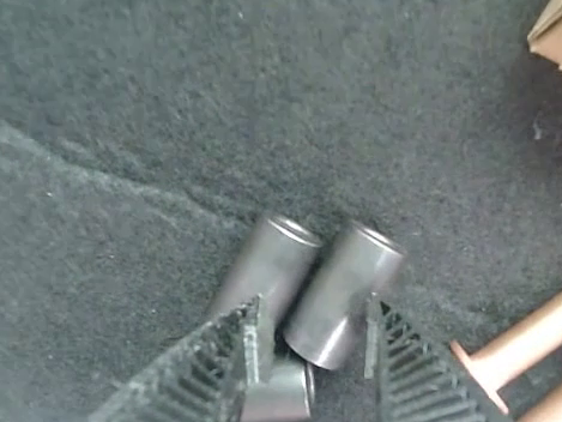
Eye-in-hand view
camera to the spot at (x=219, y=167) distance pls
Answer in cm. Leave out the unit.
16.8
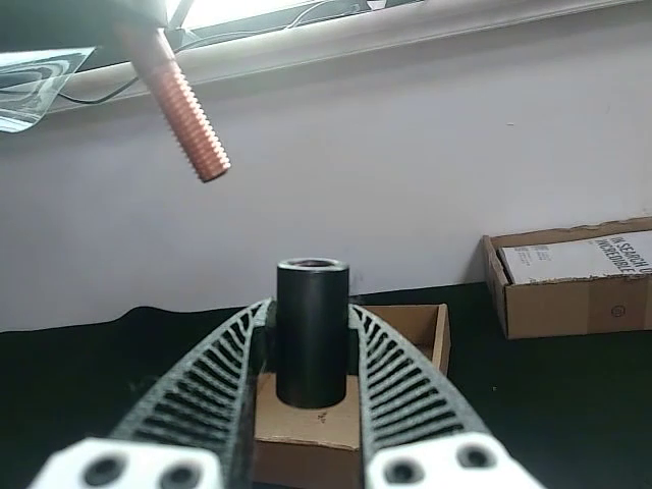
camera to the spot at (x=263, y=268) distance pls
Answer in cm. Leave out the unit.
52.6
